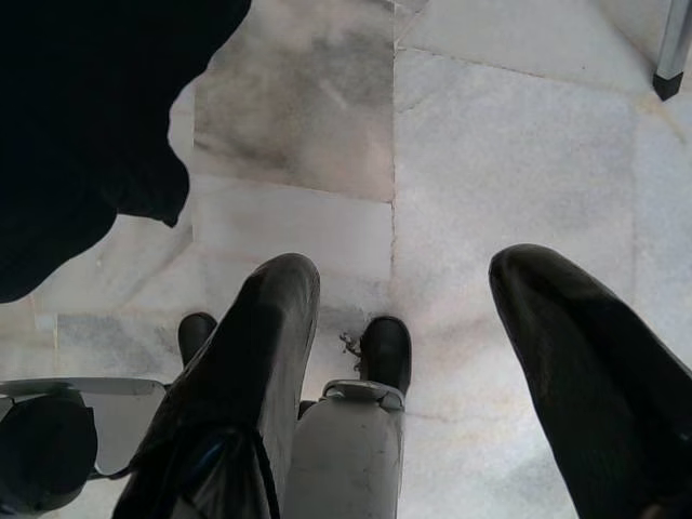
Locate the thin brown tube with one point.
Can't see any thin brown tube

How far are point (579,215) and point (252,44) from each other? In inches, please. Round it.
21 inches

